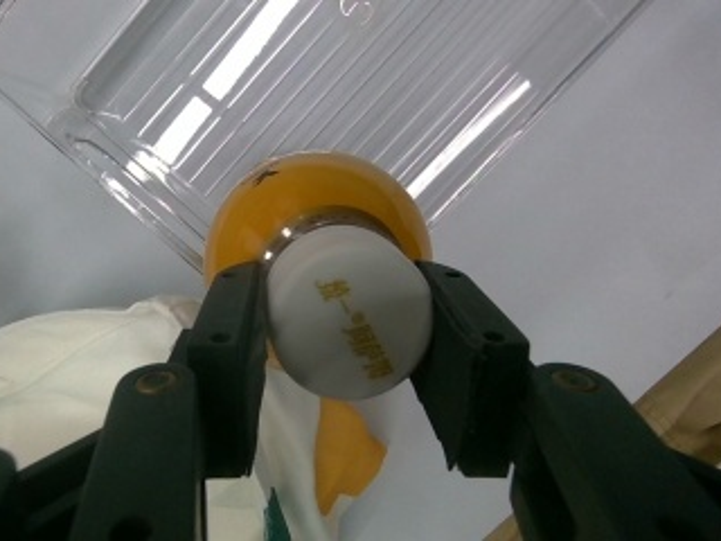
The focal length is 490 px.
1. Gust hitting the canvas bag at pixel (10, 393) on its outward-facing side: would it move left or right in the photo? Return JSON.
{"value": "right"}
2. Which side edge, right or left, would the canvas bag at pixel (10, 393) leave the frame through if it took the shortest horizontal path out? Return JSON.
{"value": "left"}
